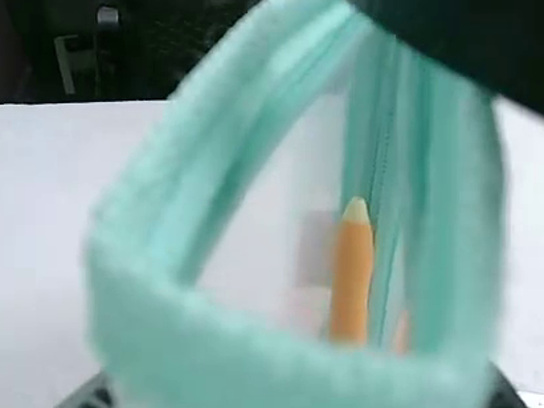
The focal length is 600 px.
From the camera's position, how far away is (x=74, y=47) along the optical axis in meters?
1.134

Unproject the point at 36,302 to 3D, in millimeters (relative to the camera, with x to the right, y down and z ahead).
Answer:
(-127, 53, 319)

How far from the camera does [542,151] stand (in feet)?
1.481

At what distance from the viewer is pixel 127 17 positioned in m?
0.658

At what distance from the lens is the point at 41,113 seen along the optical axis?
0.464 metres

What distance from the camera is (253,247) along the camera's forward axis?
1.169 feet

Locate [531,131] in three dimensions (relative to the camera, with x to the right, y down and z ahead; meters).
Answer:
(0.201, -0.056, 0.472)

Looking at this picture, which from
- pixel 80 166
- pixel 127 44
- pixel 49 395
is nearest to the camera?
pixel 49 395

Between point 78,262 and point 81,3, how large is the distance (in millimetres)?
890

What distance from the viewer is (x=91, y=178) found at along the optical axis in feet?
1.332

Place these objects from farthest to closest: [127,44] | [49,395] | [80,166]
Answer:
[127,44] → [80,166] → [49,395]

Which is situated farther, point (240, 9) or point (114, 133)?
point (240, 9)

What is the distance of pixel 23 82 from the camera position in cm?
104.0

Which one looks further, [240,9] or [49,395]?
[240,9]

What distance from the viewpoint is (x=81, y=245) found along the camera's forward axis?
35.2 cm

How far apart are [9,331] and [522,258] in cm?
29.1

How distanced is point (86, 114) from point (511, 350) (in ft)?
1.123

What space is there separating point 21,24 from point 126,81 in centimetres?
43.6

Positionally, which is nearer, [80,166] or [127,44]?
[80,166]

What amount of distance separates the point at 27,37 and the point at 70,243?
83.6cm

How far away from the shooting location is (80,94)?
3.920 feet

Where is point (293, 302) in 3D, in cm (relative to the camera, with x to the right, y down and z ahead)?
(1.1, 5.4, 32.5)

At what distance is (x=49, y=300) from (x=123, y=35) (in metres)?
0.426
